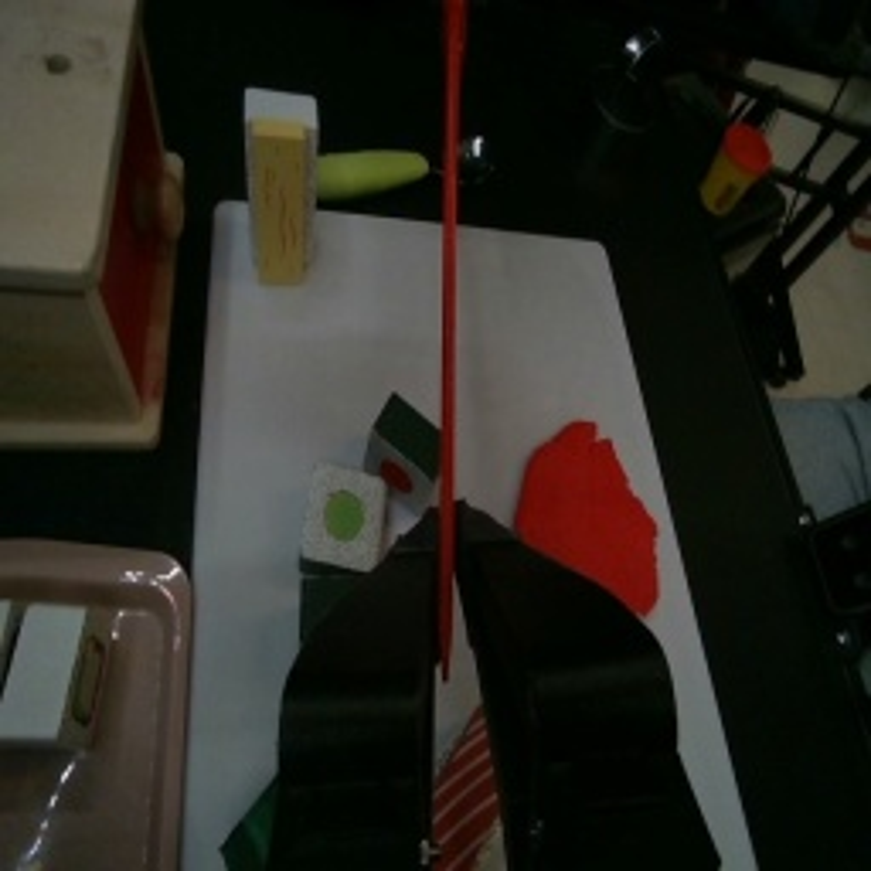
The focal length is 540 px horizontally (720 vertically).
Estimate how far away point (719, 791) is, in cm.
28.1
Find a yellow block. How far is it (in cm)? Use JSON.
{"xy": [277, 151], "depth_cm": 26.2}
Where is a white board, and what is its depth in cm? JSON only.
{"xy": [301, 375], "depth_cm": 30.2}
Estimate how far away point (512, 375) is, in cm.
33.8
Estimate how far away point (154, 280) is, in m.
0.295
